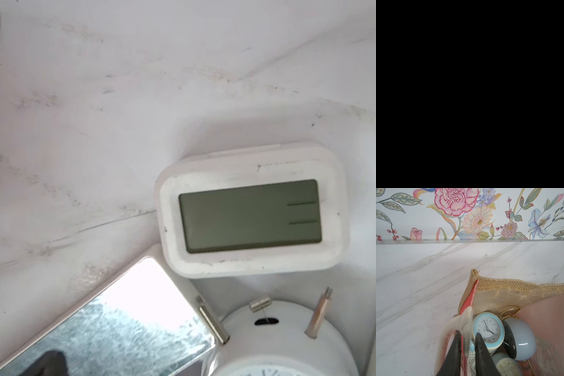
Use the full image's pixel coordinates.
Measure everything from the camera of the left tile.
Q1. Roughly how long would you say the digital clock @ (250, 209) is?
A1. 8.8 cm

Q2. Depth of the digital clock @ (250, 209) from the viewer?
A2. 15.9 cm

